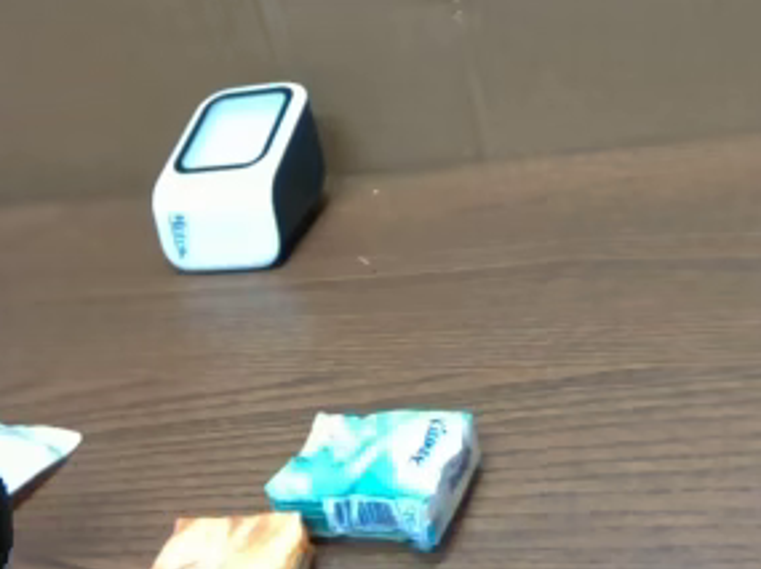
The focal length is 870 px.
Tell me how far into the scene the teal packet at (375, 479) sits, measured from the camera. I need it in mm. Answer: I'd say 324 mm.
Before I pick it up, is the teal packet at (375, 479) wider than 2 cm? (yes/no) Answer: Yes.
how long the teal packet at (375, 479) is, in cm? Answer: About 7.4 cm, I think.
